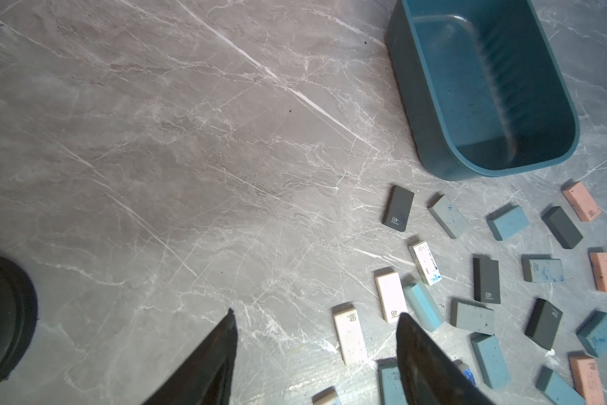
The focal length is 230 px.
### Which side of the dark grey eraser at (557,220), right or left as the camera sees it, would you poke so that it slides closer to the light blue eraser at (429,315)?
right

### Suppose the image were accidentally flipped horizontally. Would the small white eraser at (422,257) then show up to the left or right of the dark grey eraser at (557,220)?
right

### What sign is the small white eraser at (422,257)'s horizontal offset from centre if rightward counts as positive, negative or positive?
positive

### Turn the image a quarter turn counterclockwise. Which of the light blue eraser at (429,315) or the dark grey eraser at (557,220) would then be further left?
the dark grey eraser

